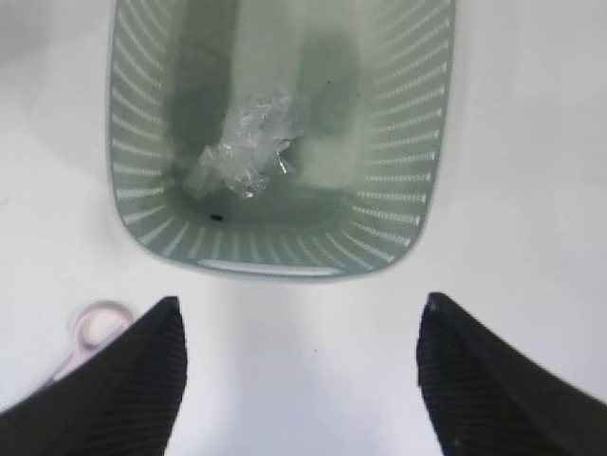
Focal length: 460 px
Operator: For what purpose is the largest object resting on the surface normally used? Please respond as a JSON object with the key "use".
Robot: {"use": "holding or storing items"}
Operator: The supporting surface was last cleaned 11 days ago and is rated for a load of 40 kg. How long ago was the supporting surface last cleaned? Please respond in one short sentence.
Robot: The supporting surface was last cleaned 11 days ago.
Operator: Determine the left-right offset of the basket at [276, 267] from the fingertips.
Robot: Left by 11 millimeters
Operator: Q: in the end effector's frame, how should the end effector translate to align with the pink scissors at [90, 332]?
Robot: Left by 124 millimeters / down by 110 millimeters
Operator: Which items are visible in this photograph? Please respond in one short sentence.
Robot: A grey-green basket, a piece of crumpled clear plastic, a pink looped handle and two dark gripper fingers are visible on a white surface.
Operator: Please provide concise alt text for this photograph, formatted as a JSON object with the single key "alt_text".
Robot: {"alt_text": "A grey-green ribbed basket holding crumpled clear plastic, on a white surface beside a pink looped handle, with two dark gripper fingers in the foreground."}
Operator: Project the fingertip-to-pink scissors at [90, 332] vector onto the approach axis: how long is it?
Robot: 129 millimeters
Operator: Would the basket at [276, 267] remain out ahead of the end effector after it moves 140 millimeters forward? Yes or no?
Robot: No
